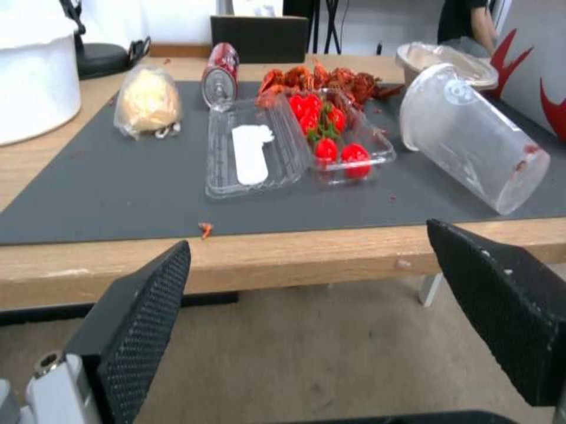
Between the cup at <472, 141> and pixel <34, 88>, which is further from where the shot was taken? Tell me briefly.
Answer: Looks like pixel <34, 88>.
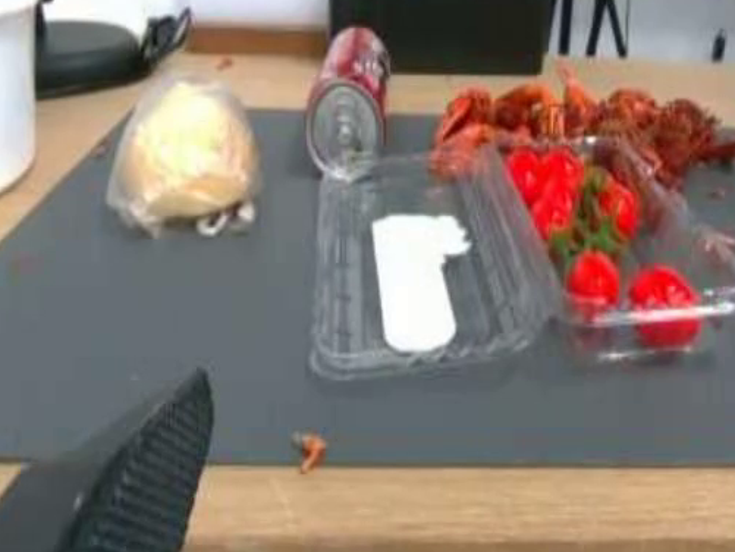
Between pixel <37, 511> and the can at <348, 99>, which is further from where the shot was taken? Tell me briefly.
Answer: Looks like the can at <348, 99>.
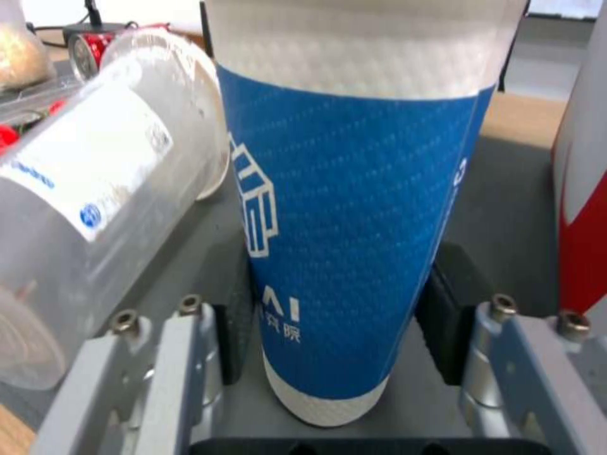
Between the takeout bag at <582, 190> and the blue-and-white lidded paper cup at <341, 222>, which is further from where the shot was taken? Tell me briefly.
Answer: Looks like the takeout bag.
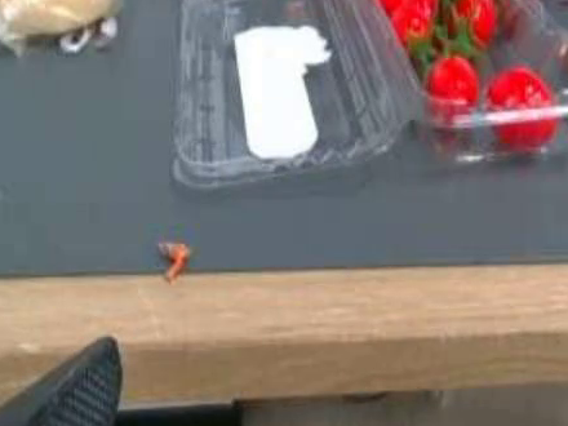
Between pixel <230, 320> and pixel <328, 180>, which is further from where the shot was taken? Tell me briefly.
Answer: Looks like pixel <328, 180>.
